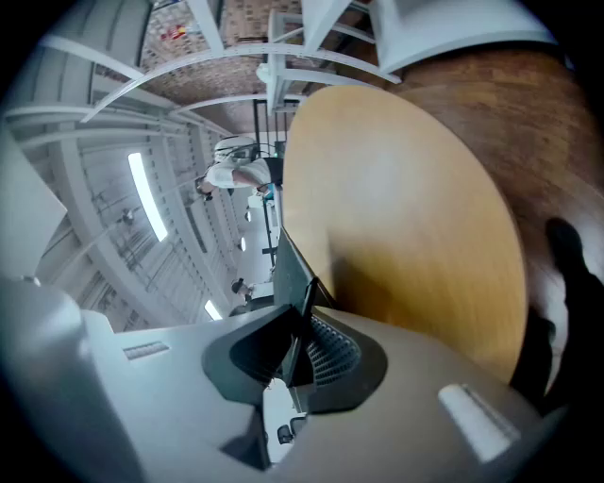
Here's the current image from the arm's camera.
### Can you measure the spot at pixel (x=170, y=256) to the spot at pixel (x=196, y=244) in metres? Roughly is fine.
Around 0.7 m, point to point.

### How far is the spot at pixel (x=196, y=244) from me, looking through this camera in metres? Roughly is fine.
It's about 2.9 m away.

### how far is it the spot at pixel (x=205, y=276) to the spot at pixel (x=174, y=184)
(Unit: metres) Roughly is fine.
Approximately 2.4 m.

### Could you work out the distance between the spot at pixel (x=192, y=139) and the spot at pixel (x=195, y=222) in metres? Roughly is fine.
It comes to 2.2 m.

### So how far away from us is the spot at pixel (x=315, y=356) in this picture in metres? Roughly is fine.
The camera is 0.1 m from the spot at pixel (x=315, y=356).

